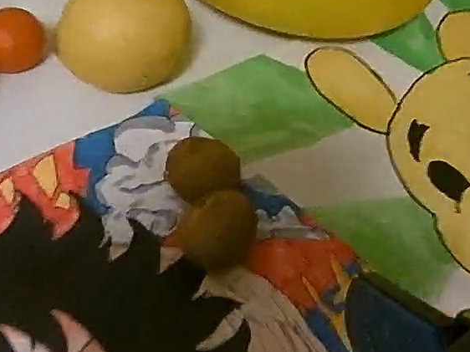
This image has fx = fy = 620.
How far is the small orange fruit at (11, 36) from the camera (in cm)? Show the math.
Real span ≈ 3.3 cm
Opposite edges: (11, 7), (11, 73)
Apparent span = 73 - 7 = 66 px
Distance from the camera = focal length * real span / apparent span = 620 * 3.3 / 66 = 31.0 cm
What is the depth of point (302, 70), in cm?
31.0
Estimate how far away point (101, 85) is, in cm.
28.3
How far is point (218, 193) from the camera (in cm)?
22.3
